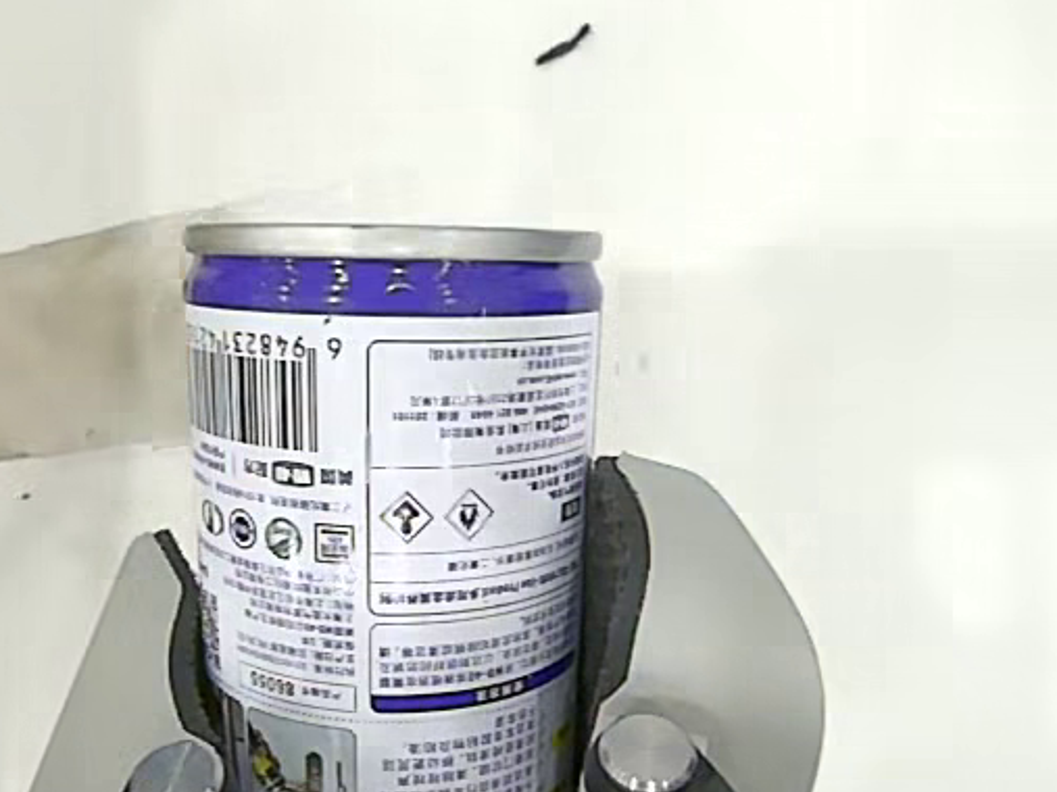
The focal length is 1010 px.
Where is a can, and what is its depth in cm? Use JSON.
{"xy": [390, 388], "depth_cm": 9.3}
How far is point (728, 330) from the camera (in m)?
0.187
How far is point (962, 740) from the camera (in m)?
0.182
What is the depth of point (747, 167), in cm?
18.3
